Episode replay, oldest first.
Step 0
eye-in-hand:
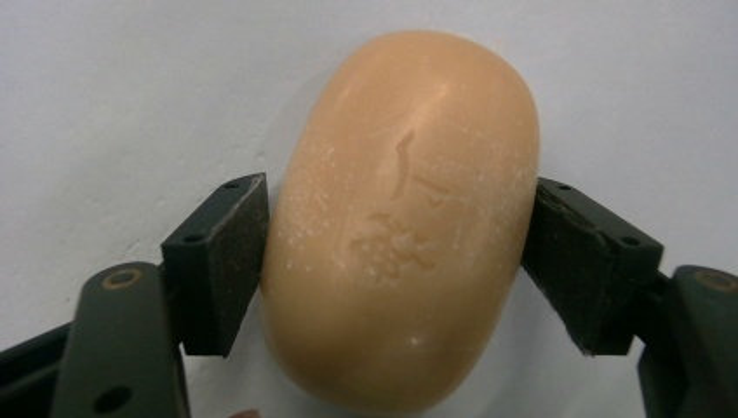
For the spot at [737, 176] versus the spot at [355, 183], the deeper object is the spot at [737, 176].
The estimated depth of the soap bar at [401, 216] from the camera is 7 cm.
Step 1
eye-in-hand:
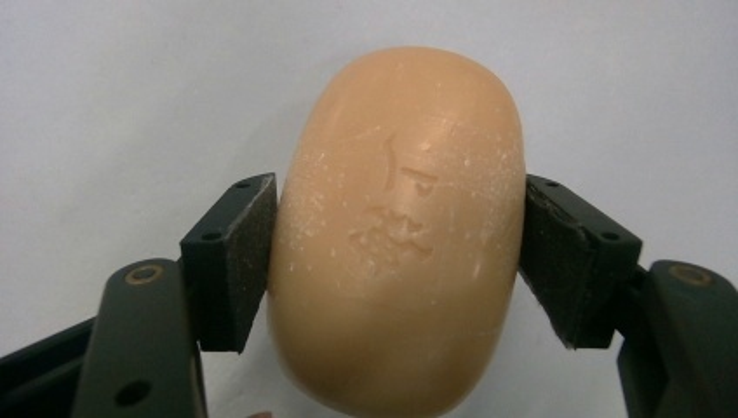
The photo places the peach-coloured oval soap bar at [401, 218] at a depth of 8 cm.
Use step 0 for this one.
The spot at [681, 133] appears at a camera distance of 11 cm.
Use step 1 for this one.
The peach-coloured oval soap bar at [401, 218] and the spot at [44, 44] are 15 cm apart.
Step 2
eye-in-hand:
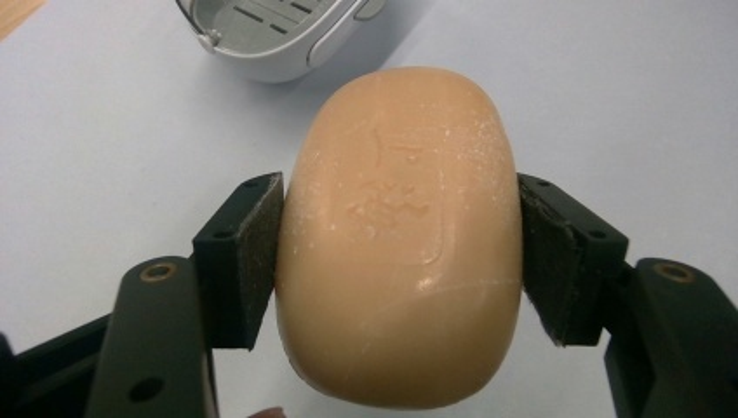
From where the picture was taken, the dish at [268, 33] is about 19 cm away.
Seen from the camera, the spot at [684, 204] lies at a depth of 20 cm.
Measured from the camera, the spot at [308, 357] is 8 cm away.
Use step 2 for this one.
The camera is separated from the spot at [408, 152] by 9 cm.
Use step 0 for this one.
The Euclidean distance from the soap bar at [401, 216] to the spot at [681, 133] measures 10 cm.
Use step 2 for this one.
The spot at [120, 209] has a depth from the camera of 21 cm.
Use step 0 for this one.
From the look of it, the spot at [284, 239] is 8 cm from the camera.
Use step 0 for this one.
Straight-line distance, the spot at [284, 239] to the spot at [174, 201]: 5 cm.
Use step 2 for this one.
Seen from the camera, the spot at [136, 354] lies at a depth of 5 cm.
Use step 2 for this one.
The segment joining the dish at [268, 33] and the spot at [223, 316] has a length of 16 cm.
